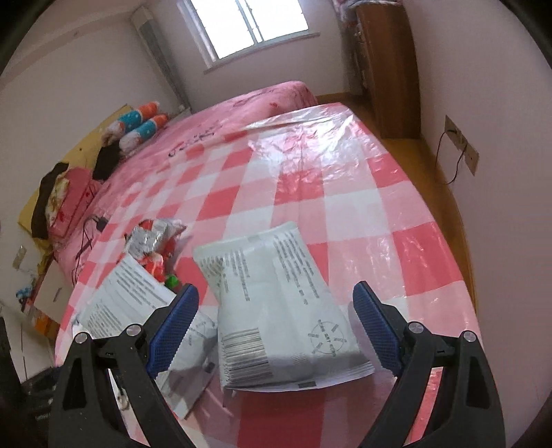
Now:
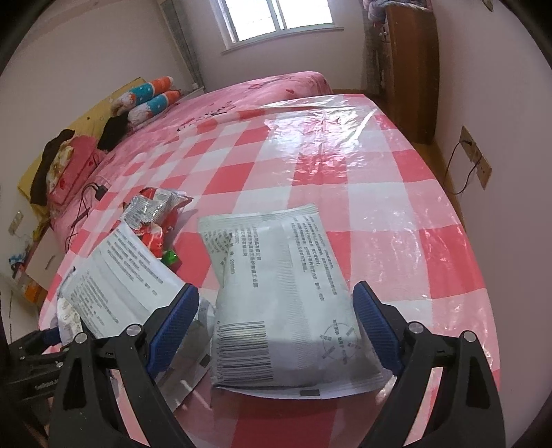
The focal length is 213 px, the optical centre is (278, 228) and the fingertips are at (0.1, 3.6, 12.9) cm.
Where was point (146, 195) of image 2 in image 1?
[145, 227]
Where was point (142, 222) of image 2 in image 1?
[144, 253]
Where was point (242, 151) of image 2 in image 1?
[228, 175]
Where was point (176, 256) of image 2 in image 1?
[177, 280]
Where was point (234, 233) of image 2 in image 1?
[224, 258]
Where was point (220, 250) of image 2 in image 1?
[214, 273]
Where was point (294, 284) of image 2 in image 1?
[281, 293]
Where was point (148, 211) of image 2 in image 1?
[148, 242]
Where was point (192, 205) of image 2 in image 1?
[187, 232]
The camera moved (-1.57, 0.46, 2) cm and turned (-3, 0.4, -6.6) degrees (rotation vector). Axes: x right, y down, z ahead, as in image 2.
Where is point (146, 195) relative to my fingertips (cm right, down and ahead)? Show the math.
Match in image 1: (145, 227)
Lens distortion: too large to triangulate
Depth by eye: about 19.3 cm
Right of the camera: about -14.0 cm
Down from the camera: about -3.5 cm
Offset = (right, down, depth) - fingertips = (-14.0, -3.5, 19.3) - (0.1, 3.6, 12.9) = (-14.1, -7.1, 6.4) cm
Between the fingers? no
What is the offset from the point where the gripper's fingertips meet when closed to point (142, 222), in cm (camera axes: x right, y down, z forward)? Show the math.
Match in image 1: (144, 253)
Lens distortion: too large to triangulate
Depth by eye: about 17.5 cm
Right of the camera: about -13.1 cm
Down from the camera: about -0.5 cm
Offset = (right, down, depth) - fingertips = (-13.1, -0.5, 17.5) - (0.1, 3.6, 12.9) = (-13.2, -4.1, 4.6) cm
Between the fingers? no
